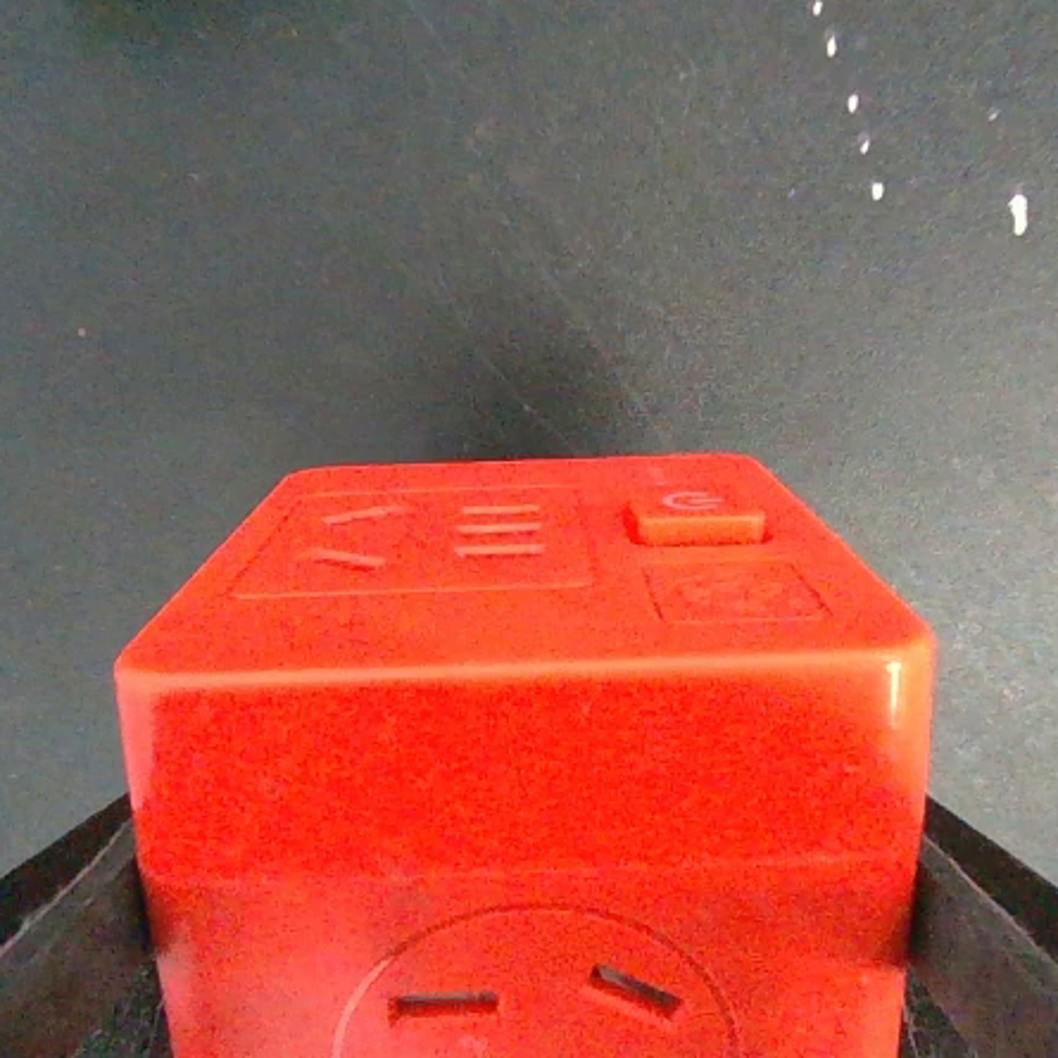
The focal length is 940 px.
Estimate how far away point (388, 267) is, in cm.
14.2
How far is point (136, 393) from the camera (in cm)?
15.0
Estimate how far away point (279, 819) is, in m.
0.064
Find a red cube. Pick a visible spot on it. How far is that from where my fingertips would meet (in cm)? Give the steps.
Where the fingertips would meet: pixel (538, 816), depth ≈ 9.6 cm
Red cube: pixel (533, 728), depth ≈ 6.2 cm
Ahead = object depth - fingertip depth = 6.2 - 9.6 = -3.4 cm
Right of the fingertips ≈ -0.1 cm
Down from the fingertips ≈ -1.8 cm
Total distance = √(ahead² + right² + down²) = √((-3.4)² + (-0.1)² + (-1.8)²) = 3.8 cm
